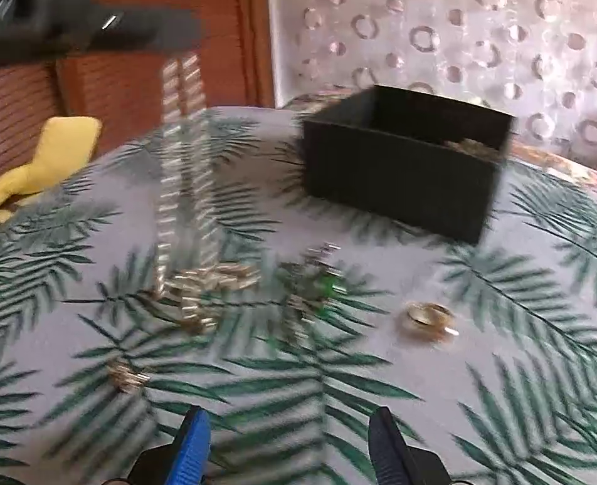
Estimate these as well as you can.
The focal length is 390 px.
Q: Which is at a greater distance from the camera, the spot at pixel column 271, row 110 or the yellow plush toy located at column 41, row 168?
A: The yellow plush toy located at column 41, row 168, I'd say.
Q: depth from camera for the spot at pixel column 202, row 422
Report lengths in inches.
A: Maybe 4.0 in.
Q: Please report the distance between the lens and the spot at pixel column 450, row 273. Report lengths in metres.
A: It's 0.200 m away.
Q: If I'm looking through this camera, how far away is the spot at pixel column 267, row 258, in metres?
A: The camera is 0.218 m from the spot at pixel column 267, row 258.
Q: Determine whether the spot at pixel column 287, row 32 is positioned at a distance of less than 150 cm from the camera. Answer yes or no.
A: No.
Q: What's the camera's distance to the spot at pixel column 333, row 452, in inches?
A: I'd estimate 4.9 in.
